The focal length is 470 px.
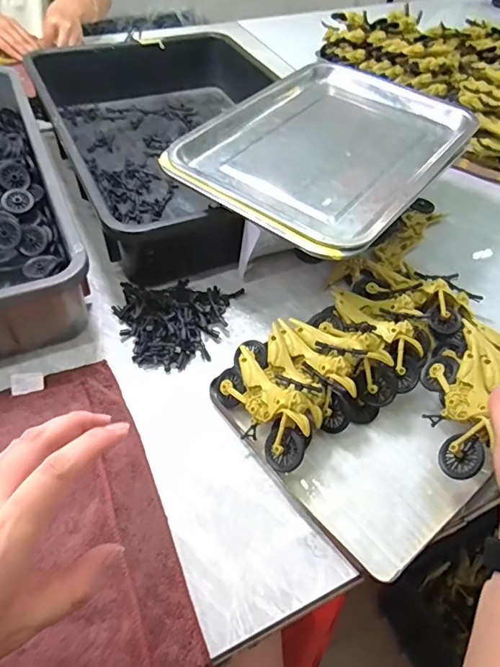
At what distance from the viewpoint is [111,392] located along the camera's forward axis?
46.7cm

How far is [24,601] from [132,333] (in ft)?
1.046

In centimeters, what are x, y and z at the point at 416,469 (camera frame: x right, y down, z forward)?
(15.2, 12.5, 43.0)

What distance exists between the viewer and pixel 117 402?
18.08 inches

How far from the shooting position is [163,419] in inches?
17.88

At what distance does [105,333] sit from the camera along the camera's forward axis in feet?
1.705

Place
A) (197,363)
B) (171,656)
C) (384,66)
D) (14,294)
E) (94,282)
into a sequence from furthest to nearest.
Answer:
(384,66), (94,282), (197,363), (14,294), (171,656)

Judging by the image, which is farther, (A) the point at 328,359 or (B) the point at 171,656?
(A) the point at 328,359

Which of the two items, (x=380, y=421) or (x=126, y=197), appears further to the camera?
(x=126, y=197)

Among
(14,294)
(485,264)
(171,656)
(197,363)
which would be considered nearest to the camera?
(171,656)

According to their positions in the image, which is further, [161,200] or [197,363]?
[161,200]

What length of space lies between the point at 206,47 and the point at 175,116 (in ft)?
0.454

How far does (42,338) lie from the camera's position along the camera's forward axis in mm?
501

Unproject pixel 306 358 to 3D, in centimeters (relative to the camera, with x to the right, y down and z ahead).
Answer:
(5.4, 2.4, 45.1)

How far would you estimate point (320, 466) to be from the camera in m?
0.429

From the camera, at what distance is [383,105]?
0.665m

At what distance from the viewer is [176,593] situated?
0.358 metres

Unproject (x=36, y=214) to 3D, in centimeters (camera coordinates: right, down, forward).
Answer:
(-26.6, -14.9, 58.7)

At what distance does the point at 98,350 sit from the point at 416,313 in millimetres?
333

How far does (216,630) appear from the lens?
346 millimetres

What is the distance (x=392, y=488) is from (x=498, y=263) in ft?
1.220

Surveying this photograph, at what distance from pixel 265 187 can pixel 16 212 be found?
0.310 m

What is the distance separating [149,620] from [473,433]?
29.0cm
